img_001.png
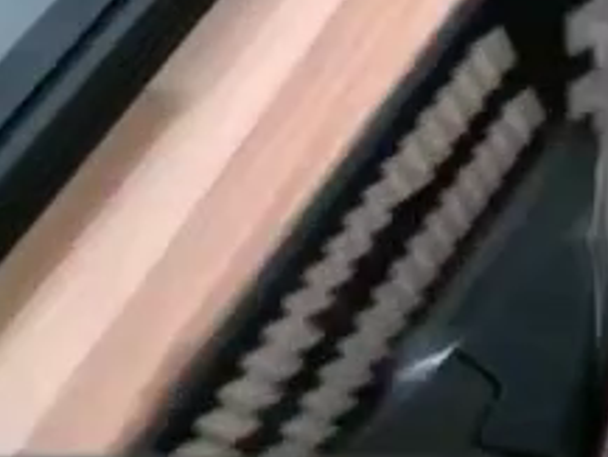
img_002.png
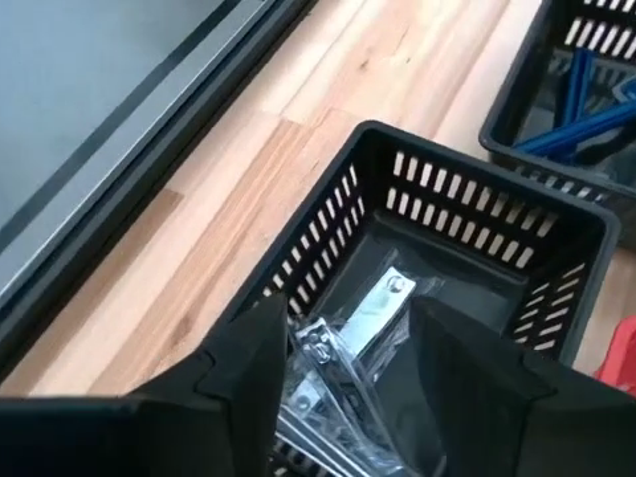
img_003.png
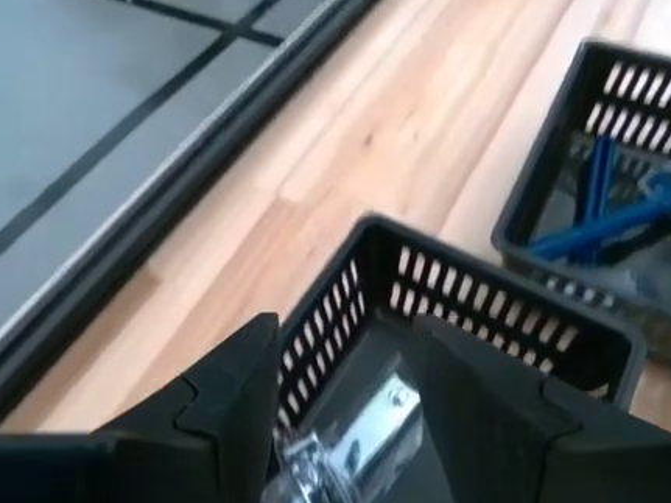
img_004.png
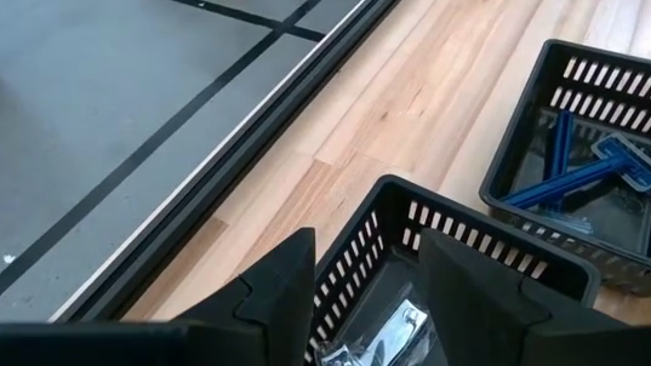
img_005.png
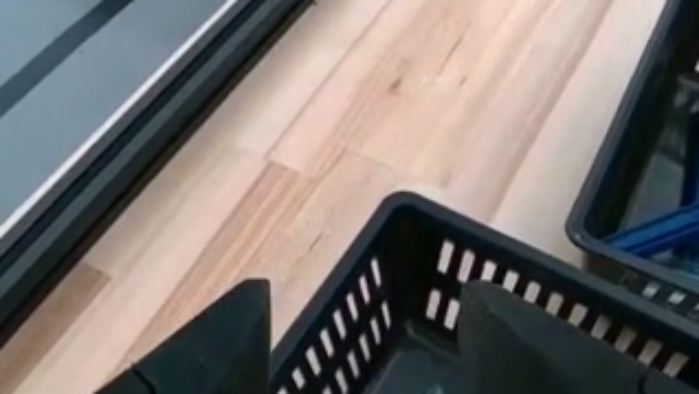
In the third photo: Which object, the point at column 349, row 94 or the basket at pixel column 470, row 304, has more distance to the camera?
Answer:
The point at column 349, row 94
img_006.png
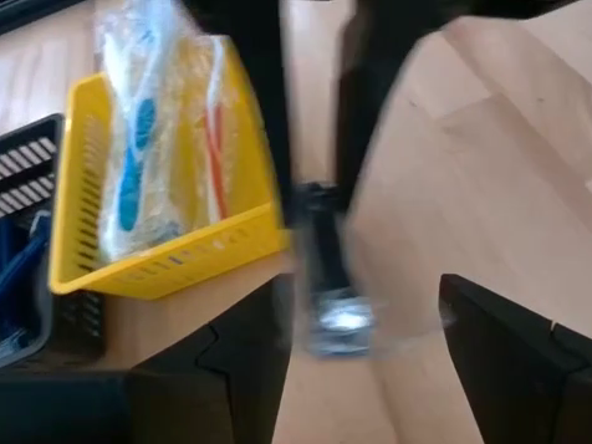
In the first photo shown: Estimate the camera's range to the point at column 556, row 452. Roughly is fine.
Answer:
Around 61 mm
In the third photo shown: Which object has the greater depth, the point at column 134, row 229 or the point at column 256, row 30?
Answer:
The point at column 256, row 30
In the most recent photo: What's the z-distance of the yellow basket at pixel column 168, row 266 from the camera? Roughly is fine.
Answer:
Around 198 mm
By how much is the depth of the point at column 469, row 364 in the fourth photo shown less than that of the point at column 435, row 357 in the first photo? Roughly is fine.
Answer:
134 mm
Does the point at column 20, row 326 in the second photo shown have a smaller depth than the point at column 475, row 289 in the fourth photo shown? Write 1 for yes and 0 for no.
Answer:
0
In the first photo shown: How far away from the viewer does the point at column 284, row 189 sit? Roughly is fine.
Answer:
Around 261 mm
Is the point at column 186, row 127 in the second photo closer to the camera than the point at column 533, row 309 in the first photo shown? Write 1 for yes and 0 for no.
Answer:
0
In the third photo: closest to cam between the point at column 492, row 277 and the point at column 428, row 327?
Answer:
The point at column 428, row 327
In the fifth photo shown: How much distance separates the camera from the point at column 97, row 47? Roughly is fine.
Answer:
Around 1703 mm
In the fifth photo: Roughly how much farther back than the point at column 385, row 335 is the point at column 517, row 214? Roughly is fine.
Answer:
Around 41 mm
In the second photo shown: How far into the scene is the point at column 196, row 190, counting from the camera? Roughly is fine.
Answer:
Around 261 mm
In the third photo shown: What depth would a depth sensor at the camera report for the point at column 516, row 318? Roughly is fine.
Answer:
Around 207 mm
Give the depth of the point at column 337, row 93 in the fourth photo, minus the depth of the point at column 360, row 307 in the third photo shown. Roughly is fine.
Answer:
114 mm
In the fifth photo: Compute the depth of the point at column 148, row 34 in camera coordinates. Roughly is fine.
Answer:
Around 1723 mm
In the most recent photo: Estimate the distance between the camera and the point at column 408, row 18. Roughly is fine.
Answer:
Around 107 mm
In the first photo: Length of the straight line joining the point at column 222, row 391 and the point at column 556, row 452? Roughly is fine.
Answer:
Around 133 mm
